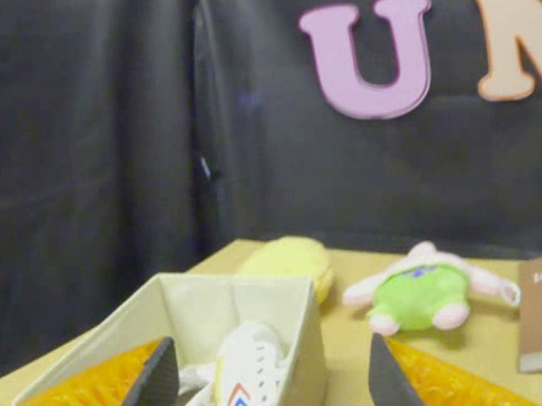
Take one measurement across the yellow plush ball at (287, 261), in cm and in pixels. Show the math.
Actual size ≈ 12.8 cm
Edge pixels: (258, 250), (332, 278)
Size in the image = √((332 − 258)² + (278 − 250)²) = 79 px
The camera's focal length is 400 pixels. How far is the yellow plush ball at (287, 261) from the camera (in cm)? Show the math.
Distance from the camera = focal length × actual size / size in the image = 400 × 12.8 / 79 = 64.8 cm
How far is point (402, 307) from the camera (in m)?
0.484
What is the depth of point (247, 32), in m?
1.023
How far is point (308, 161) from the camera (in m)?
1.025
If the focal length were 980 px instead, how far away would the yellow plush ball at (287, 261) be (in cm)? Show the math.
Distance from the camera = focal length × actual size / size in the image = 980 × 12.8 / 79 = 158.8 cm
